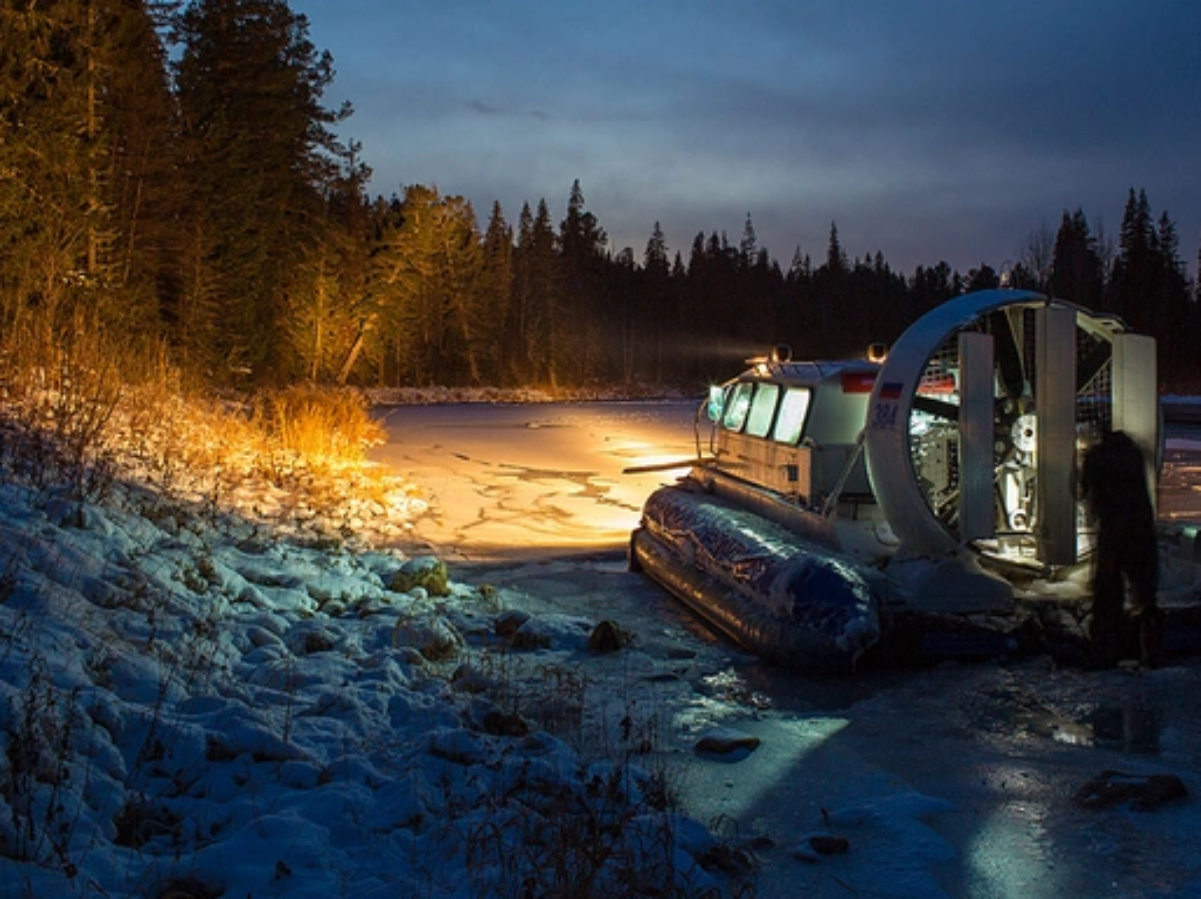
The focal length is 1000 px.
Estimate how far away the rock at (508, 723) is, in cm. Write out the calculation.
Edge pixels: (480, 719), (531, 730)
True size ≈ 29.6 cm
Apparent size = √((531 − 480)² + (730 − 719)²) = 52 px
Distance = focal length × true size / apparent size = 1000 × 29.6 / 52 = 569.2 cm
